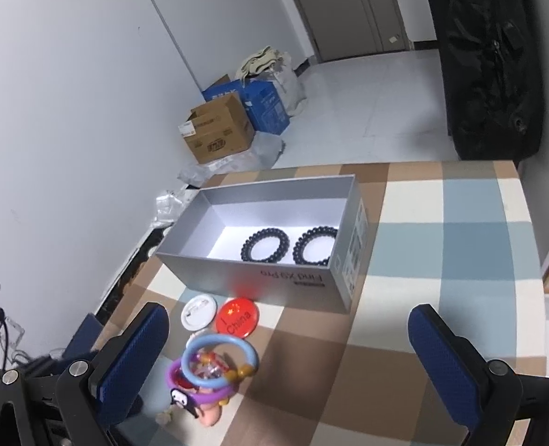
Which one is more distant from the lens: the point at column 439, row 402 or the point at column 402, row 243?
the point at column 402, row 243
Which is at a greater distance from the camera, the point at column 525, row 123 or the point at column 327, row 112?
the point at column 327, row 112
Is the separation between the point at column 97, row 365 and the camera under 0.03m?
no
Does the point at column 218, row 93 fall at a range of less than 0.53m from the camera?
no
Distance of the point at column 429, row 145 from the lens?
0.970m
